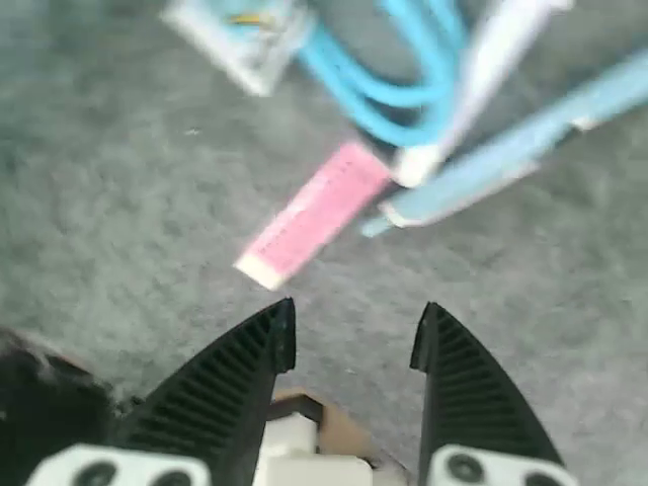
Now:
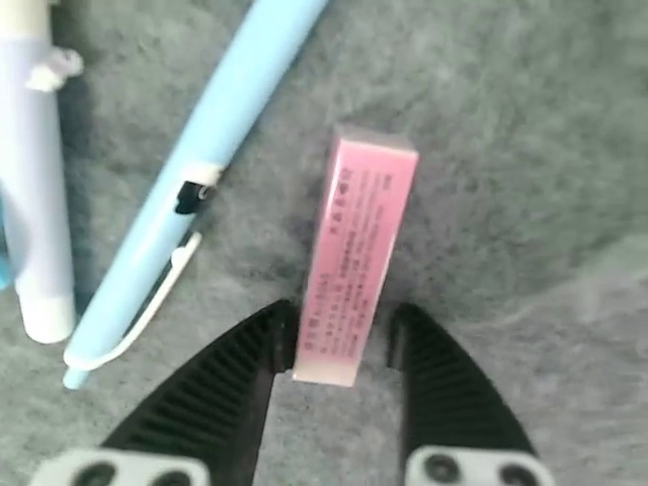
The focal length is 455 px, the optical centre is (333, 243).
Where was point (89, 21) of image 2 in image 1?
out of view
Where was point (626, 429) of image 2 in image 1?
out of view
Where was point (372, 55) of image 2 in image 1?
out of view
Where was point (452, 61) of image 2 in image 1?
out of view
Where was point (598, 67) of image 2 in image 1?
out of view
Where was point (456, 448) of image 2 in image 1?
on the gripper
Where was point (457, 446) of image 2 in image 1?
on the gripper
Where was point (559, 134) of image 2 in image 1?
out of view
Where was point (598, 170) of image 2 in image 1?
out of view
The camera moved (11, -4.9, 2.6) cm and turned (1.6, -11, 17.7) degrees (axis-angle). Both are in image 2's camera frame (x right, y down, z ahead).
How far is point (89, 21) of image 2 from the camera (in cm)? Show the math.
Same point in image 1: out of view, so can't triangulate
Estimated depth ≈ 9.0 cm
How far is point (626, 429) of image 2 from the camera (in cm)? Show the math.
Same point in image 1: out of view, so can't triangulate
Estimated depth ≈ 13.4 cm
